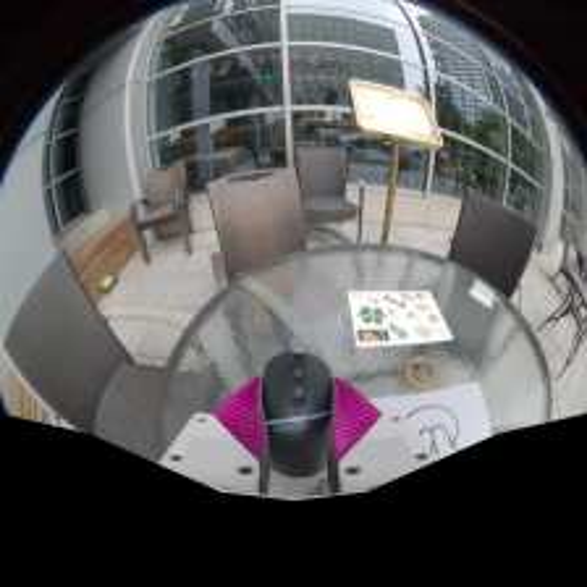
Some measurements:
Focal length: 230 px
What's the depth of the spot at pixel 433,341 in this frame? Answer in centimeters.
38.7 centimeters.

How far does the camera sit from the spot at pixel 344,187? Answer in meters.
2.211 meters.

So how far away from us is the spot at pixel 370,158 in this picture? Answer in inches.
95.0 inches.

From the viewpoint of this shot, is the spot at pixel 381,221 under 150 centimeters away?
Nope.

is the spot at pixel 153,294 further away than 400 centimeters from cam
Nope.

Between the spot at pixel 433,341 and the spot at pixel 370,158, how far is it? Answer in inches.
109.9 inches.

